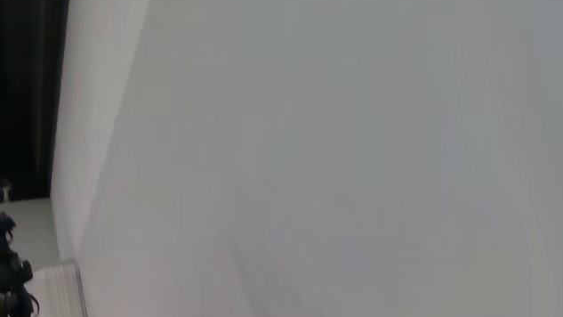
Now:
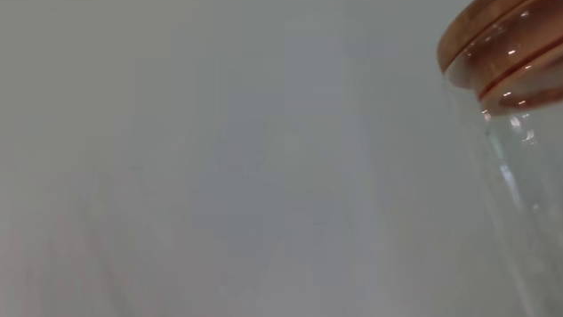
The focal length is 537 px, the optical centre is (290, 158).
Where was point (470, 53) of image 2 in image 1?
out of view
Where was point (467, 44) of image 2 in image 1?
out of view
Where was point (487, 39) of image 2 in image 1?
out of view
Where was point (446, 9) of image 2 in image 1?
out of view
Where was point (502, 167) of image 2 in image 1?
out of view
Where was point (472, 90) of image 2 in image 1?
out of view
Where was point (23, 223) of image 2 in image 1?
[200, 251]
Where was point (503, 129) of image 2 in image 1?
out of view
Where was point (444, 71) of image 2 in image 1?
out of view
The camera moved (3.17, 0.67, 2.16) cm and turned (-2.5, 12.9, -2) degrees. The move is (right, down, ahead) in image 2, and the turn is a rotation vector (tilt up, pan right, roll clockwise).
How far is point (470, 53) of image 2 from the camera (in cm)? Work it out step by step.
Match in image 1: out of view, so can't triangulate
Depth ≈ 23.1 cm
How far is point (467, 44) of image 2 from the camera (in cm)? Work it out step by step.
Match in image 1: out of view, so can't triangulate
Depth ≈ 22.7 cm
